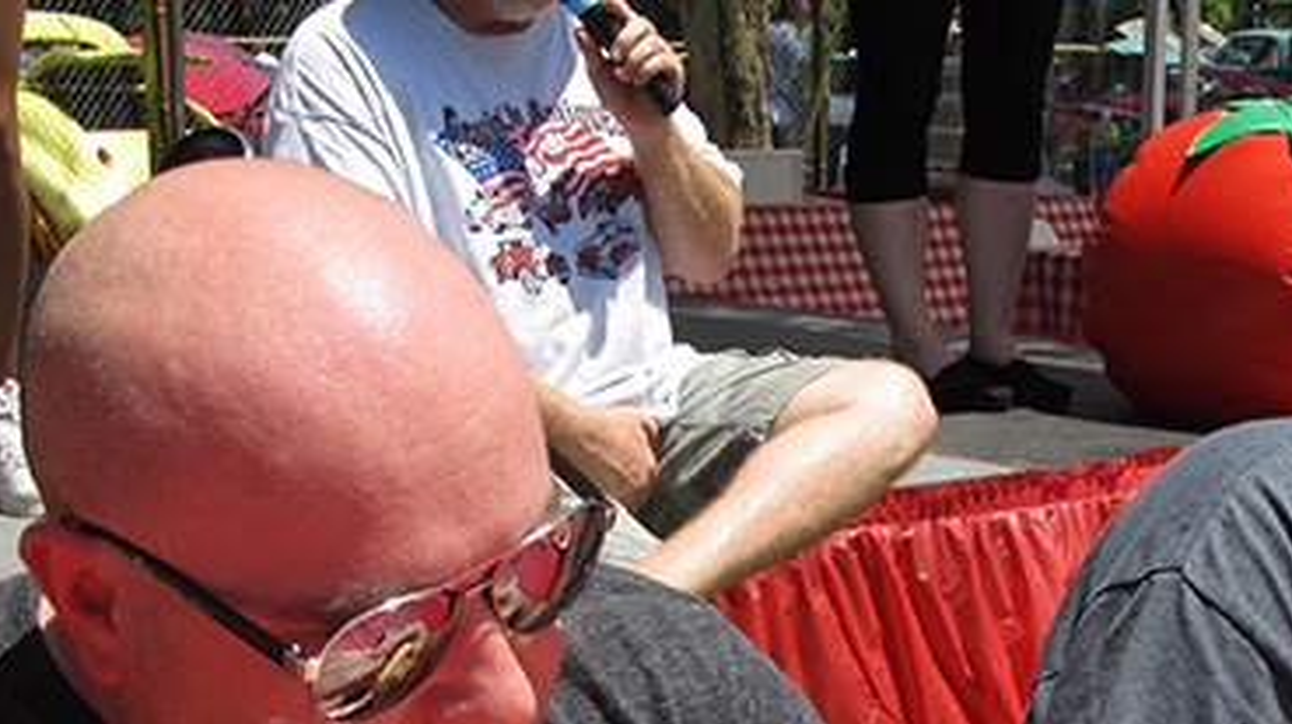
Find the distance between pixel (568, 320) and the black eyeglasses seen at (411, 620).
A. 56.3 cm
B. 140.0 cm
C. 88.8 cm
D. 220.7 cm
B
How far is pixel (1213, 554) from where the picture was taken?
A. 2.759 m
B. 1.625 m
B
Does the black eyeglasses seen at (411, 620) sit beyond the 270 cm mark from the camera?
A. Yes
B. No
B
